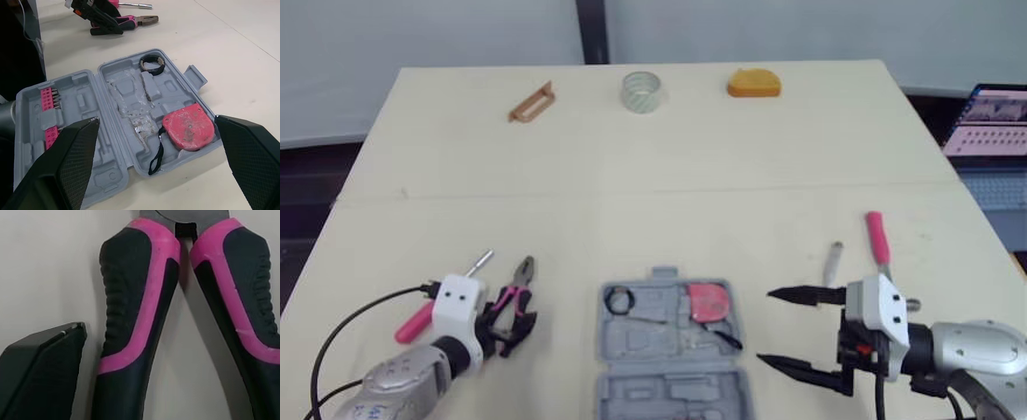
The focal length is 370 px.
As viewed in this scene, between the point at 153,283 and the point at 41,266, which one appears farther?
the point at 41,266

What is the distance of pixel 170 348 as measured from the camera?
101 mm

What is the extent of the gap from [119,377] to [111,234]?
0.051 meters

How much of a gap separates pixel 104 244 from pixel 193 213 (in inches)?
1.04

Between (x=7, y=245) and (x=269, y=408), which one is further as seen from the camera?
(x=7, y=245)

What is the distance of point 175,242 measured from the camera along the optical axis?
0.095 m

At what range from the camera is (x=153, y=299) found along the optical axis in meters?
0.089

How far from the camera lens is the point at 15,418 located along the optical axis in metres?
0.063

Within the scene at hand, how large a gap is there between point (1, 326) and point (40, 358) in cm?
3.8

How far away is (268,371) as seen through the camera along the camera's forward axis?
0.272 ft

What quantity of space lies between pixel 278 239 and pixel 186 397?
0.061 m

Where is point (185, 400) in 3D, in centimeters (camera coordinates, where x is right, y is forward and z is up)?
(1.2, 9.6, -2.2)

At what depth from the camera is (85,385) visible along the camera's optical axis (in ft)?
0.328

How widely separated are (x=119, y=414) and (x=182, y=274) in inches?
1.87

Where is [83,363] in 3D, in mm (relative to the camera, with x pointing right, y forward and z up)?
(-15, 102, -13)

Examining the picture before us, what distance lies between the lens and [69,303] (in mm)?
108

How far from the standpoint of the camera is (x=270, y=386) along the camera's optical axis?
8.2cm

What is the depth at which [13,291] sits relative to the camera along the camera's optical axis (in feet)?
0.360

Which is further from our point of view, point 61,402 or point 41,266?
point 41,266

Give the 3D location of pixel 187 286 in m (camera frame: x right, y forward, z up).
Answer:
(0.014, 0.109, 0.008)
